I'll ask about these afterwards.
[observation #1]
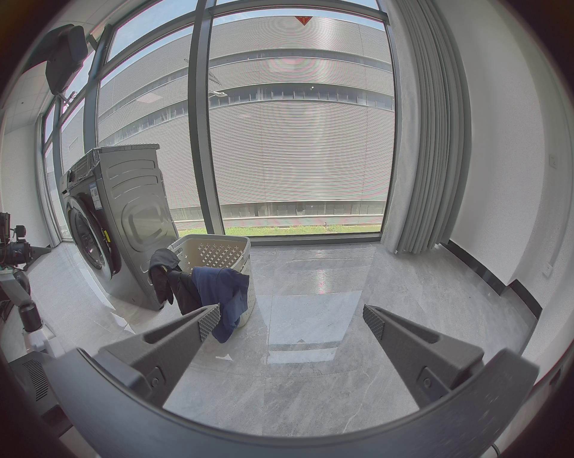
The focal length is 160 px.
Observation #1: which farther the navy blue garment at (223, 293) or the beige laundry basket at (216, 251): The beige laundry basket
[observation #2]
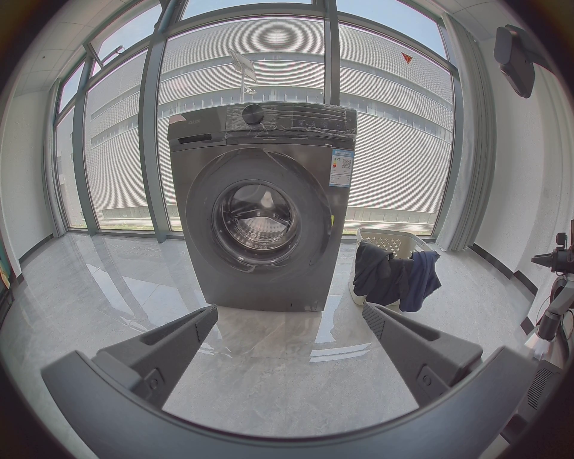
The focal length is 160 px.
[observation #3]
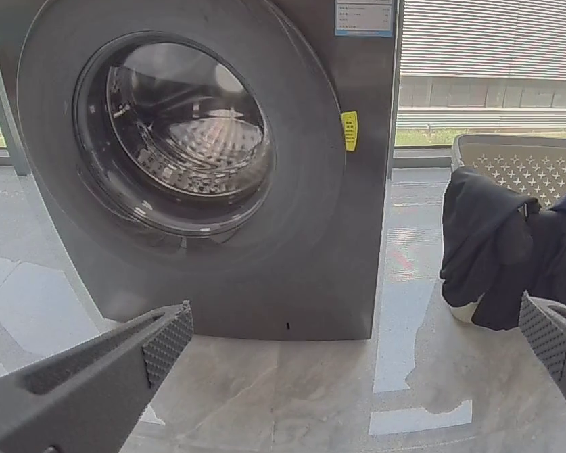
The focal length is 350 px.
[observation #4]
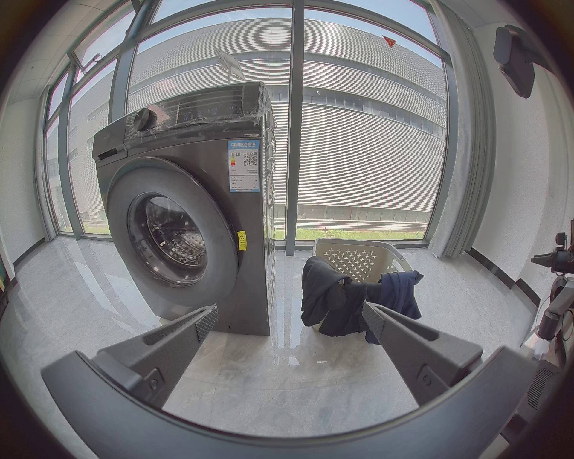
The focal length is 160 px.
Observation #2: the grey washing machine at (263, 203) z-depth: 50.2 cm
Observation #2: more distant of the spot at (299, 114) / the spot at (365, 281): The spot at (365, 281)
